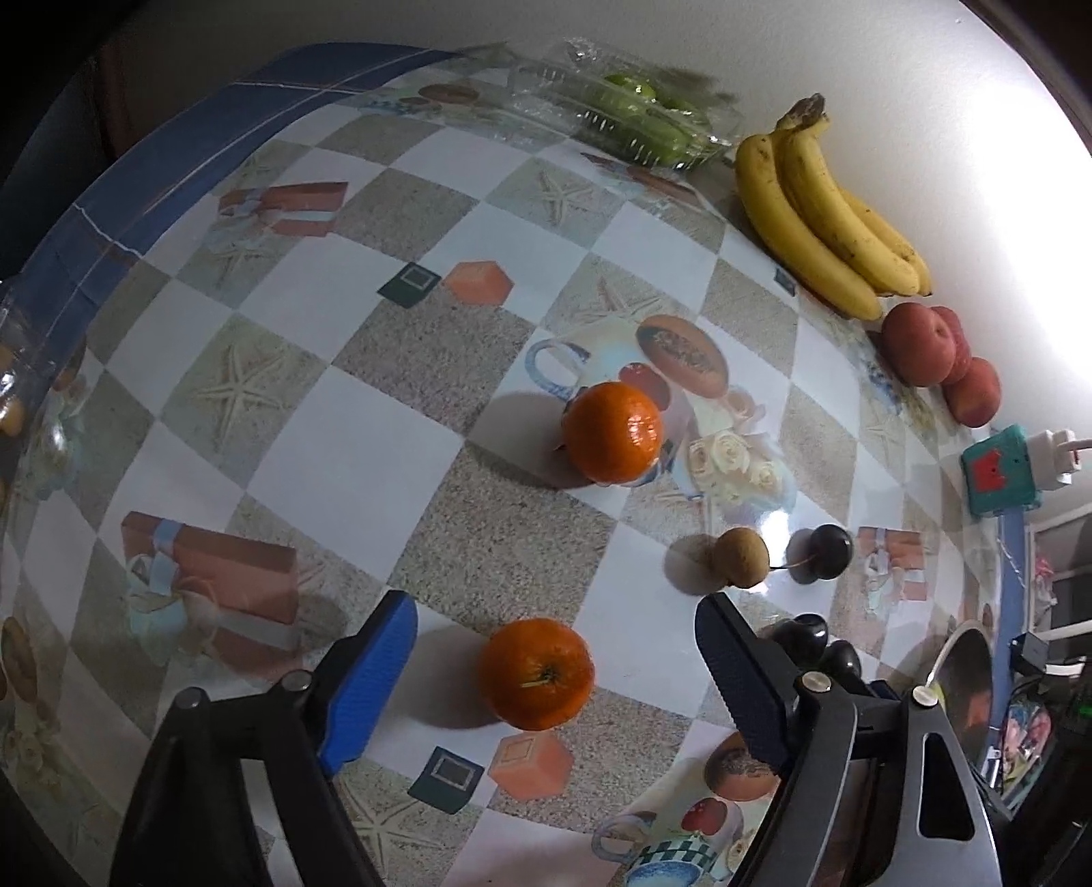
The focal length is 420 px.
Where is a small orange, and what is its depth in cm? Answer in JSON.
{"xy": [612, 429], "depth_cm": 13.8}
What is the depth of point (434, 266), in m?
0.173
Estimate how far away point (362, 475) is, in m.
0.143
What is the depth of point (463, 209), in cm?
18.6
